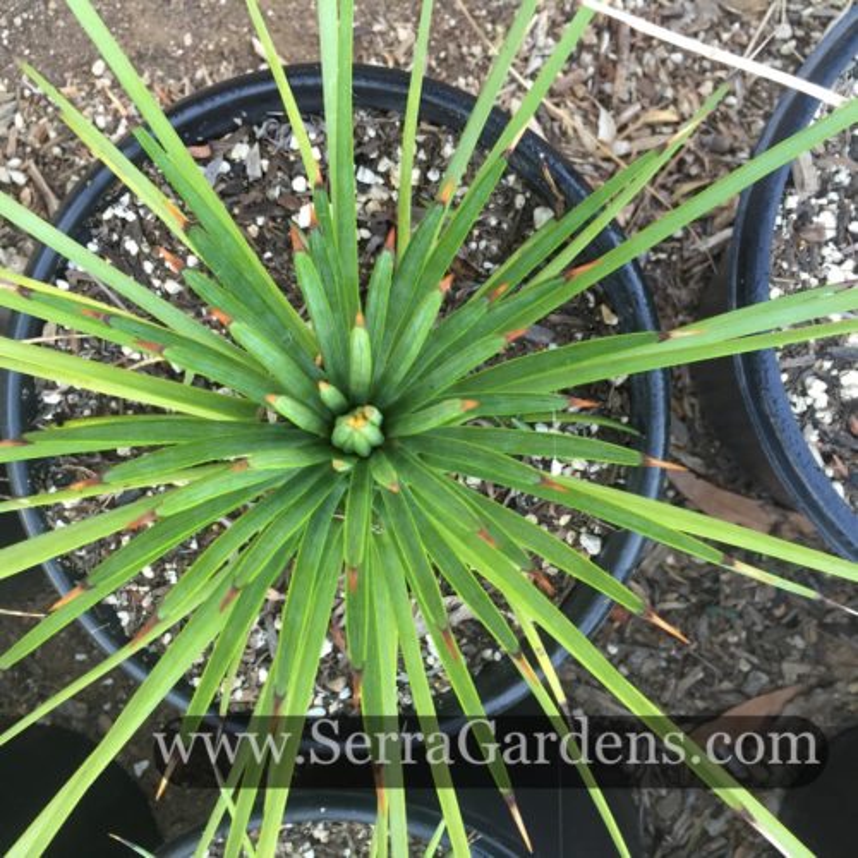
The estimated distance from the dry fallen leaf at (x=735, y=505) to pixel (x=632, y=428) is 9cm.
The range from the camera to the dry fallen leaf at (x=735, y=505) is 47cm.
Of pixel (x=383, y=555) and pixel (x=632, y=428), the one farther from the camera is pixel (x=632, y=428).
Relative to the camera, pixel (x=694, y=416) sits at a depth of 47cm.
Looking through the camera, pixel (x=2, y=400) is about 40cm away.
